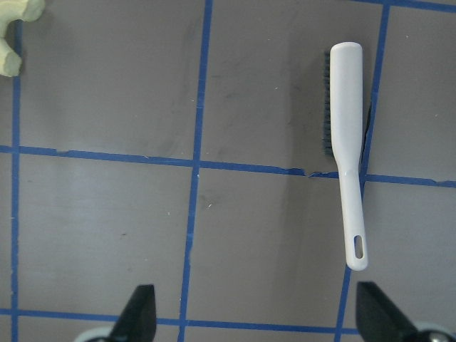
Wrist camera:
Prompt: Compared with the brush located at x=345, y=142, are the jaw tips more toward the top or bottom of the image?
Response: bottom

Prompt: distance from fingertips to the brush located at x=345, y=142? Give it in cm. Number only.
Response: 29.9

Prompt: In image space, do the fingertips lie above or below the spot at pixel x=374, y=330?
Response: above

